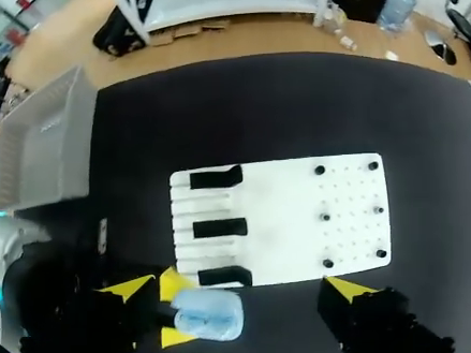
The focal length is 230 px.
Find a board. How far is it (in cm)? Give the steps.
Position in the image: (280, 191)
Opposite edges: (274, 160), (286, 283)
Apparent span = √((286 − 274)² + (283 − 160)²) = 124 px
Actual span ≈ 16.0 cm
Depth = focal length × actual span ÷ apparent span = 230 × 16.0 ÷ 124 = 29.7 cm
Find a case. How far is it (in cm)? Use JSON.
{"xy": [208, 318], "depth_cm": 13.8}
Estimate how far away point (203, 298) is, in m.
0.138
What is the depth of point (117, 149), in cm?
31.8
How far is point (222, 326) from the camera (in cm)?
13.8
